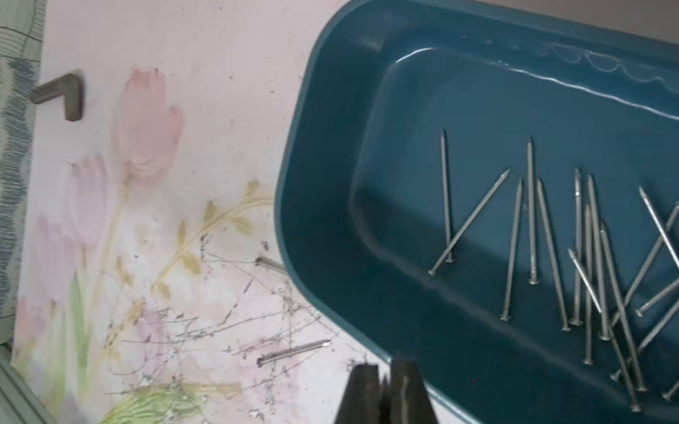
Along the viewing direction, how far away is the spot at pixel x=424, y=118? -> That's 26.2 cm.
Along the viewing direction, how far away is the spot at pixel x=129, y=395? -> That's 50.2 cm.
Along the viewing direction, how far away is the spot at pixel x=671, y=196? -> That's 19.1 cm.
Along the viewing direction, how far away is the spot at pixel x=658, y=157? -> That's 19.1 cm.
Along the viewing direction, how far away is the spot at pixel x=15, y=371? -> That's 67.4 cm.
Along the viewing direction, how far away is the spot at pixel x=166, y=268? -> That's 44.4 cm.
